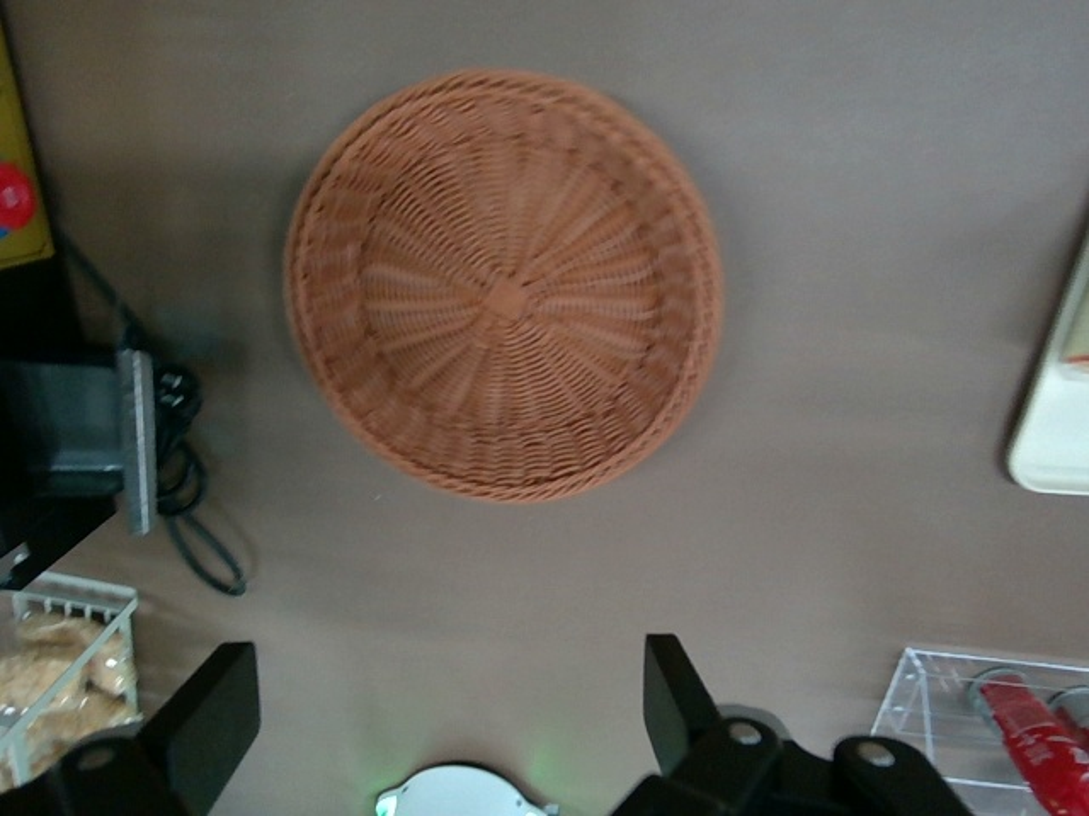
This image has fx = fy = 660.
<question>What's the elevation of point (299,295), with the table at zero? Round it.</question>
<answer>0.05 m</answer>
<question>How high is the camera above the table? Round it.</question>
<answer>0.49 m</answer>
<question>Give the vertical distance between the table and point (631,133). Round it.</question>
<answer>0.06 m</answer>
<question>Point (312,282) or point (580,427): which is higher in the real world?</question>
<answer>point (312,282)</answer>
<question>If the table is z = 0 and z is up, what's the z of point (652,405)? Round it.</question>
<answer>0.04 m</answer>
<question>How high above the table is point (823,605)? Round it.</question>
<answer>0.00 m</answer>
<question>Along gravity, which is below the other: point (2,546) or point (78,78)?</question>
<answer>point (78,78)</answer>
